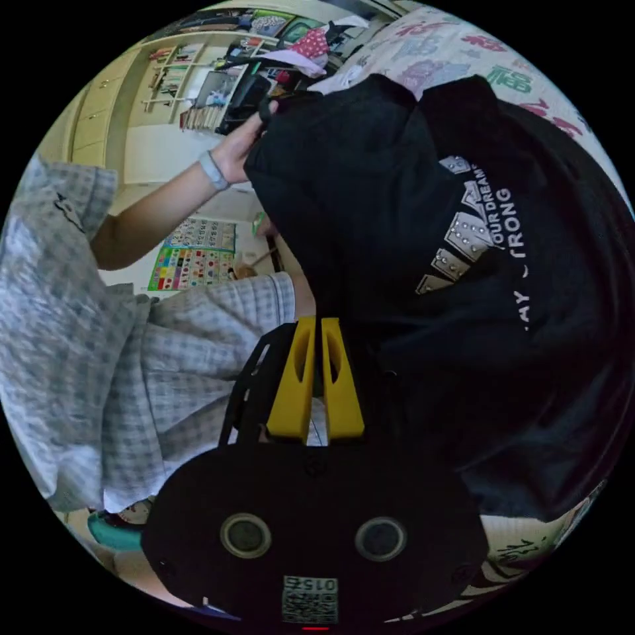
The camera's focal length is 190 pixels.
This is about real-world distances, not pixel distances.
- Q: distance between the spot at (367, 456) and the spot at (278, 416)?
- 1.4 inches
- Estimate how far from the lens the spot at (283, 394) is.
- 2.8 inches
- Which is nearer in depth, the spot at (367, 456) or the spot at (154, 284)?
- The spot at (367, 456)
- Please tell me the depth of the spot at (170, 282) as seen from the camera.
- 41.2 inches
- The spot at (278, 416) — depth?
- 2.5 inches
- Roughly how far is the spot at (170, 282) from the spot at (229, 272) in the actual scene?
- 17.6 inches
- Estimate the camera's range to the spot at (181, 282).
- 42.9 inches
